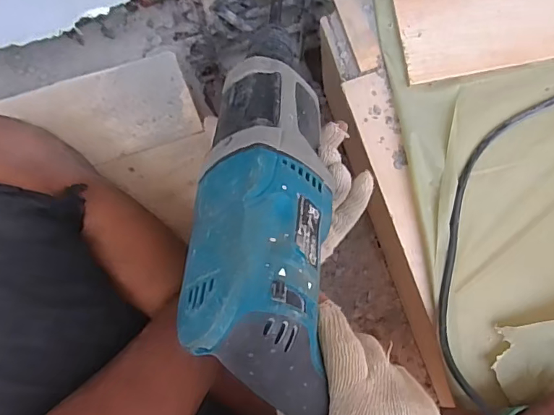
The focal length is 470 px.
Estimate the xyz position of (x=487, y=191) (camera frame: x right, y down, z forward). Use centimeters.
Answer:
(21.4, -1.6, 44.6)

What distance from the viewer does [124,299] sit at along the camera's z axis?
0.37 meters

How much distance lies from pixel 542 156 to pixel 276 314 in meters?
0.34

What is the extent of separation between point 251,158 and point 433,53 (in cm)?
24.7

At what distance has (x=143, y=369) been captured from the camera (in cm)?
33.7

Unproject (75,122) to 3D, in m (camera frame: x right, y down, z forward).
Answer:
(-0.177, -0.075, 0.483)

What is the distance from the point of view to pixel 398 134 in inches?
17.96

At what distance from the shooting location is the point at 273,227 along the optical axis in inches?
11.65

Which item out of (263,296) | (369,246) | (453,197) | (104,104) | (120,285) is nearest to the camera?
(263,296)

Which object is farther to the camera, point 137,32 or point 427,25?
point 137,32

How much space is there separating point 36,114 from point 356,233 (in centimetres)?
40.7

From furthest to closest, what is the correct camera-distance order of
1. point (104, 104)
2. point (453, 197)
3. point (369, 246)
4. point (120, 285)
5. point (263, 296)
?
1. point (369, 246)
2. point (104, 104)
3. point (453, 197)
4. point (120, 285)
5. point (263, 296)

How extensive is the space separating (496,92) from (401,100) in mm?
98

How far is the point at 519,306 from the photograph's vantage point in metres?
0.43

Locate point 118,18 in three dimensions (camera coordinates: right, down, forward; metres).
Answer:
(-0.142, -0.177, 0.502)

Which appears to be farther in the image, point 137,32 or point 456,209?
point 137,32

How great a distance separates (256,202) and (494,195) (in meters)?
0.28

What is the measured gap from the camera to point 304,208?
0.32m

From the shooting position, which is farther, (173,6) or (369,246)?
(369,246)

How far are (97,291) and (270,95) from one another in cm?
19.0

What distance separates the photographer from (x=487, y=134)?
443 millimetres

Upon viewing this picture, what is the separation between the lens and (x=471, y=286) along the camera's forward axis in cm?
43.7

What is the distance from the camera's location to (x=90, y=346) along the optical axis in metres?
0.35
